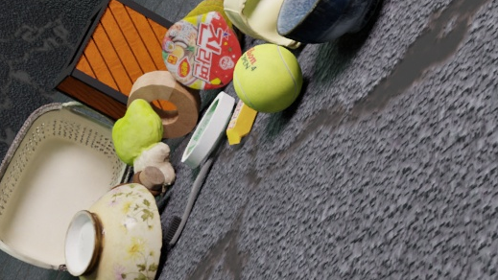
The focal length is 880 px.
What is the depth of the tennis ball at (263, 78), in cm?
83.0
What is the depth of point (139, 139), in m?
1.09
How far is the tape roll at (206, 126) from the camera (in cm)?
100.8
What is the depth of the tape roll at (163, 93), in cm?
114.5
